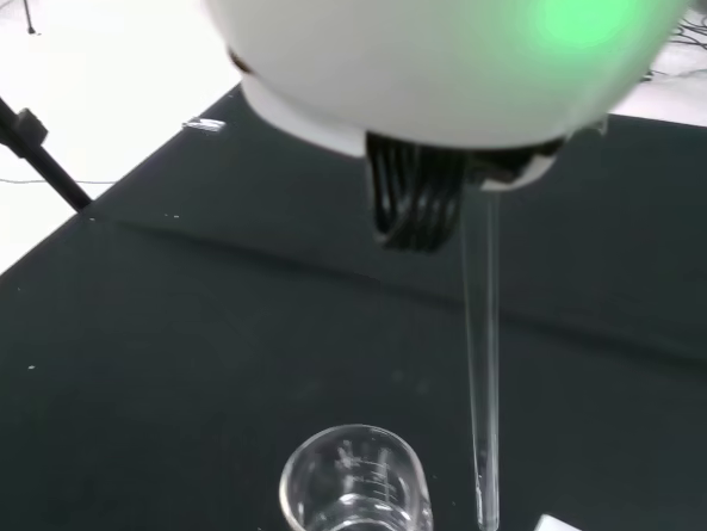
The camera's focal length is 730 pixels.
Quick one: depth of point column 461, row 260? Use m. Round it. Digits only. 0.61
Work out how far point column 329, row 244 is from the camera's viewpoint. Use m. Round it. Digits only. 0.64
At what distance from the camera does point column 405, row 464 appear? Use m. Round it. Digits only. 0.36
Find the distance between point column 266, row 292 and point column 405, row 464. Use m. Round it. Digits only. 0.27
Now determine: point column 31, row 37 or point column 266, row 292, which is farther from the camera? point column 31, row 37
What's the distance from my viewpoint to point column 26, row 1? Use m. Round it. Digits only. 3.19
